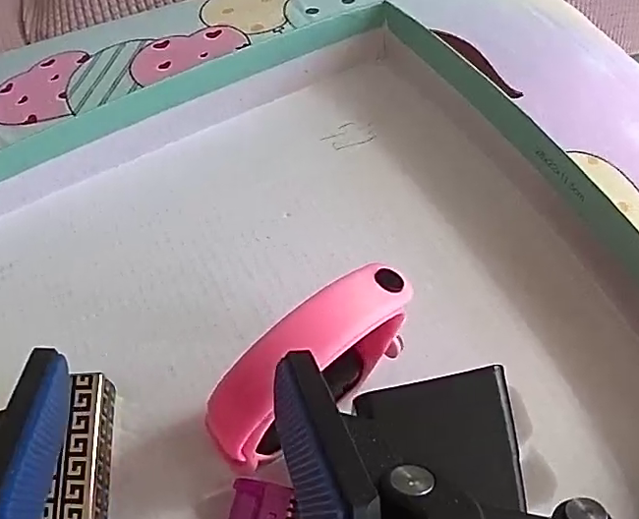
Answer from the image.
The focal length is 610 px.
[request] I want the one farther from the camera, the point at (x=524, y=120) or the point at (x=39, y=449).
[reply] the point at (x=524, y=120)
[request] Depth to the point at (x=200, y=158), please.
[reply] 24.3 centimeters
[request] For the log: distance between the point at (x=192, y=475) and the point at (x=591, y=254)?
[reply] 15.3 centimeters
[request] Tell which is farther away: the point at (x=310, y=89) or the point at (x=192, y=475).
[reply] the point at (x=310, y=89)
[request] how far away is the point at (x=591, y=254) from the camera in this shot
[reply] 20.4 centimeters
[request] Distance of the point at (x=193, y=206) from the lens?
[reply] 22.9 centimeters
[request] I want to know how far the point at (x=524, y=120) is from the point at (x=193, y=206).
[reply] 13.1 centimeters
